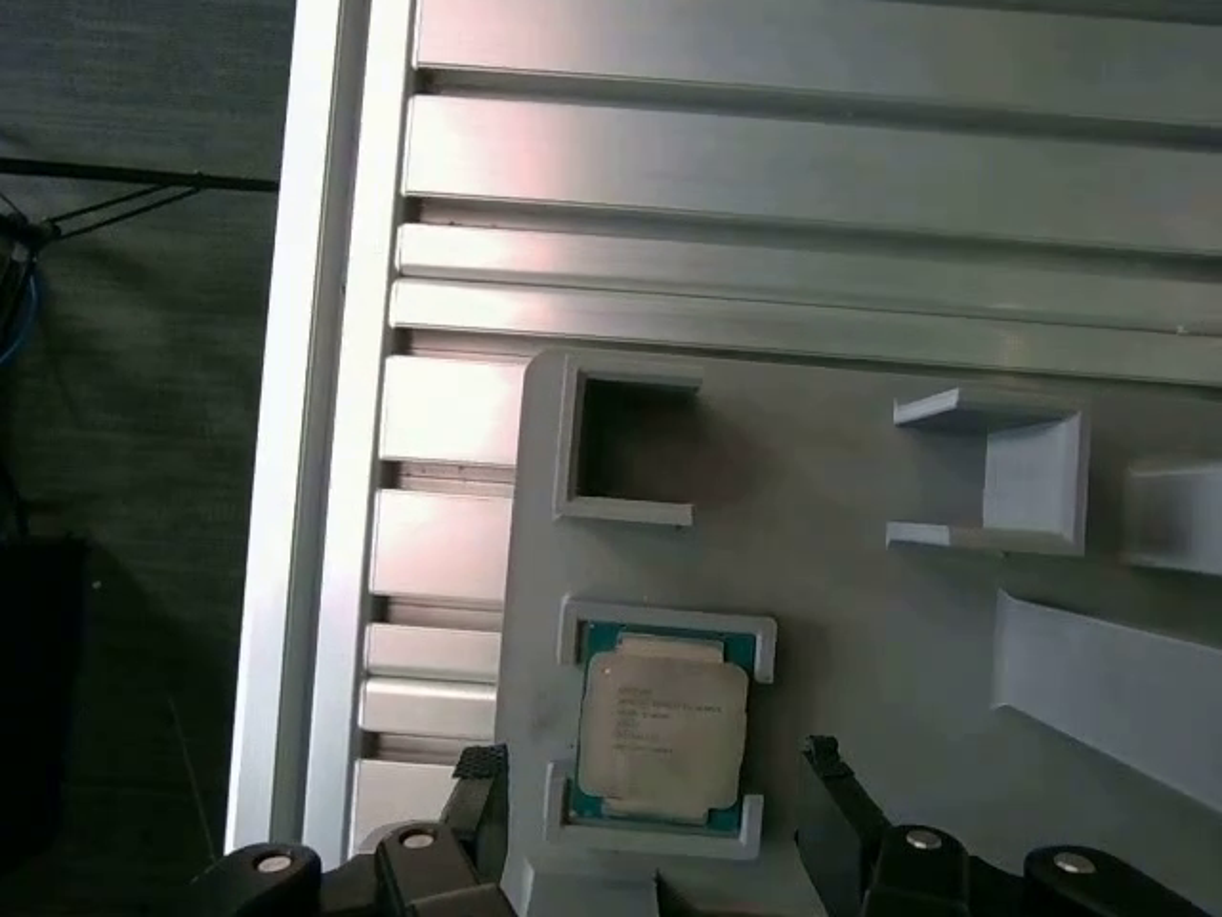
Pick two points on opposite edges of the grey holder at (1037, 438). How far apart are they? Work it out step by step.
Actual span: about 3.8 cm
Opposite edges: (984, 548), (994, 390)
Apparent span = sqrt((994 - 984)^2 + (548 - 390)^2) = 158 px
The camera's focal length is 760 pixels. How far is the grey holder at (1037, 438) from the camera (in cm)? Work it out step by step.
Depth = focal length * actual span / apparent span = 760 * 3.8 / 158 = 18.3 cm
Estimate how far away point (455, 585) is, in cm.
22.4
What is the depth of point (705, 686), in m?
0.20
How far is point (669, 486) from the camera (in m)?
0.22
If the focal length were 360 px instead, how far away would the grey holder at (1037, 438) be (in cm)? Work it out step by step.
Depth = focal length * actual span / apparent span = 360 * 3.8 / 158 = 8.7 cm
